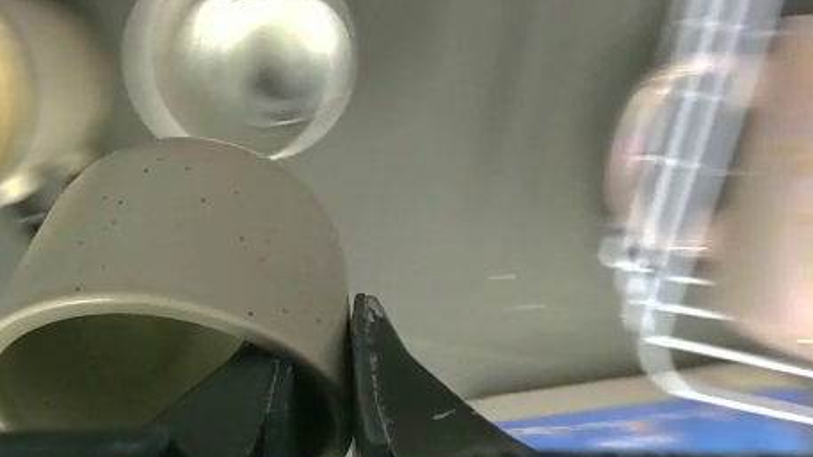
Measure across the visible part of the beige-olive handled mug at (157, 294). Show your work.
True size ≈ 5.5 cm
Endpoints: (19, 269), (346, 329)
Size in pixels = √((346 − 19)² + (329 − 269)²) = 332 px
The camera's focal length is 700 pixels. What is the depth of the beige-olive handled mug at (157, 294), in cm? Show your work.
Depth = focal length × true size ÷ size in pixels = 700 × 5.5 ÷ 332 = 11.6 cm
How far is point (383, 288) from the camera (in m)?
0.350
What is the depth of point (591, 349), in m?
0.346
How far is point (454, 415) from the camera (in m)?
0.083
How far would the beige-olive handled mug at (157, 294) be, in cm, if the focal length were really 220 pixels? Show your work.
Depth = focal length × true size ÷ size in pixels = 220 × 5.5 ÷ 332 = 3.6 cm
